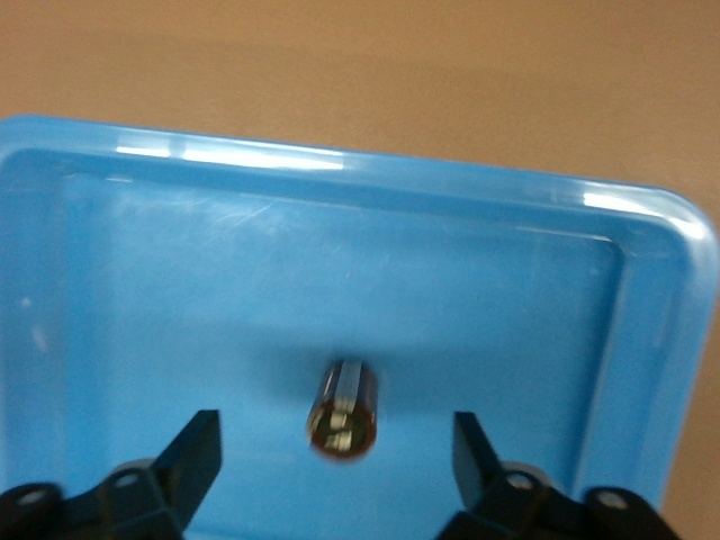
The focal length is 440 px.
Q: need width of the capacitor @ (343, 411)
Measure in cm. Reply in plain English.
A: Edge to edge, the capacitor @ (343, 411) spans 2.7 centimeters.
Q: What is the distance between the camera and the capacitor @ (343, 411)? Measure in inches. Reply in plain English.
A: The estimated depth of the capacitor @ (343, 411) from the camera is 7.0 inches.
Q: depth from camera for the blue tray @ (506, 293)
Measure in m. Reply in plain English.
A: Along the camera's viewing axis, the blue tray @ (506, 293) is 0.214 meters out.
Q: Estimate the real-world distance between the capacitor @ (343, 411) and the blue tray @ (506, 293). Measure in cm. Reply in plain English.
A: The distance separating the capacitor @ (343, 411) and the blue tray @ (506, 293) is roughly 9.8 centimeters.
